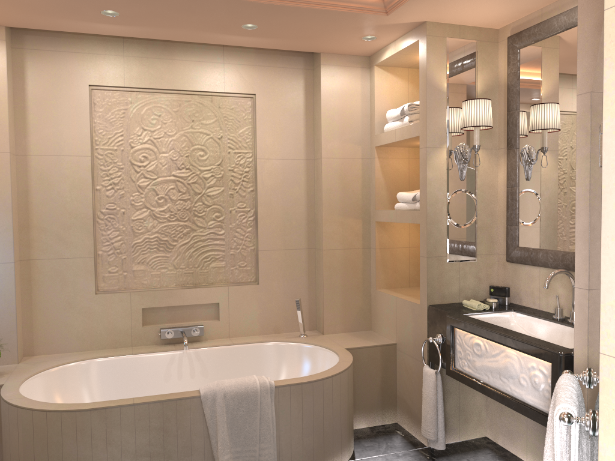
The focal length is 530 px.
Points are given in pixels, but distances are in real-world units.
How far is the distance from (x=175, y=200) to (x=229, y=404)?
1.52m

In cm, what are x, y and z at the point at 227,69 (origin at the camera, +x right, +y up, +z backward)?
(-54, 109, -361)

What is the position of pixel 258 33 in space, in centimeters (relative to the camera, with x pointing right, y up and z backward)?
(-30, 120, -324)

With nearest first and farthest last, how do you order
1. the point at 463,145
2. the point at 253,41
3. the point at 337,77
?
1. the point at 463,145
2. the point at 253,41
3. the point at 337,77

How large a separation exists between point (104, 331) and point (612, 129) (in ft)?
10.5

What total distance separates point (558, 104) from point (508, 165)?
453 mm

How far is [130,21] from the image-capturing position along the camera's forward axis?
3.00 metres

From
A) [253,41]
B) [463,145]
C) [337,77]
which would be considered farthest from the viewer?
[337,77]

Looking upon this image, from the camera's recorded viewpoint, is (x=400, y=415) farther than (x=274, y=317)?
No

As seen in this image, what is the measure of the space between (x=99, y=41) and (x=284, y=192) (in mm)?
1524

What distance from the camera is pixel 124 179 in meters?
3.45

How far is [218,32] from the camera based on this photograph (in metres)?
3.20

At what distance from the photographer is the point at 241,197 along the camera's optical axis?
370cm

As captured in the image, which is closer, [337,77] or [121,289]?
[121,289]

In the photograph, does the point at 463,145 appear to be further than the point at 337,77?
No

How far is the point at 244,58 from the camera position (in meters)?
3.64

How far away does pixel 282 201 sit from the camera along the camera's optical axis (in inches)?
148

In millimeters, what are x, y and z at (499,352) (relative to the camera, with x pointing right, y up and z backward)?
(899, -573, -2495)

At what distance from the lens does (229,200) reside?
12.1ft

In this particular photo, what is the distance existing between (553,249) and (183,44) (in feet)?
8.51

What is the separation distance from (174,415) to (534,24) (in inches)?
109

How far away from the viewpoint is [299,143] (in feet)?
12.4

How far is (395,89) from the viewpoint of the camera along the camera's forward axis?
3.77 metres
